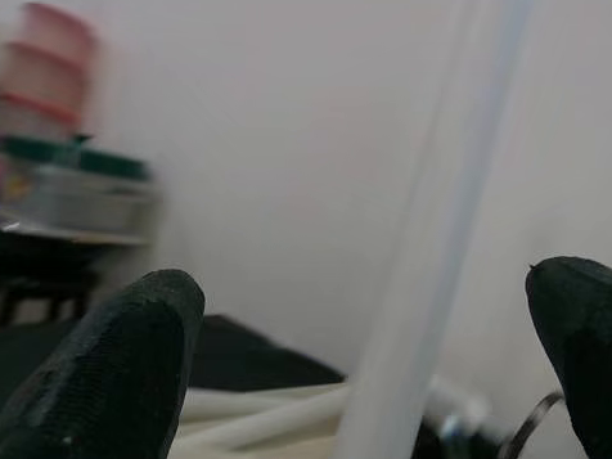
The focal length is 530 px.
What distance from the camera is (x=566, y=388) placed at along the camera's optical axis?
0.083 m

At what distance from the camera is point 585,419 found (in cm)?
7.7

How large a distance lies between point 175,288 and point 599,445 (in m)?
0.070

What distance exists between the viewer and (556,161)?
2.696 feet

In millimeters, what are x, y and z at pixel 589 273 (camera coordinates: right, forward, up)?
(48, 86, -7)

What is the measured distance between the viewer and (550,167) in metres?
0.824

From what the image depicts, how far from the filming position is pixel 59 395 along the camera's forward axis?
63mm

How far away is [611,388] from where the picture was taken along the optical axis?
7.1 centimetres

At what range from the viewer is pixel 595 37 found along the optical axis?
0.817 m

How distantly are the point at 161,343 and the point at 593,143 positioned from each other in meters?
0.882

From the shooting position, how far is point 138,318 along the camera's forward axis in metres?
0.077

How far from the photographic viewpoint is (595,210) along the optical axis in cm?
79.5

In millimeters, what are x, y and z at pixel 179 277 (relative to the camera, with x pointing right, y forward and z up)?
(-23, 96, -9)

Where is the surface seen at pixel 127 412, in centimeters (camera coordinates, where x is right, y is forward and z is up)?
(-2.3, 6.9, -2.4)
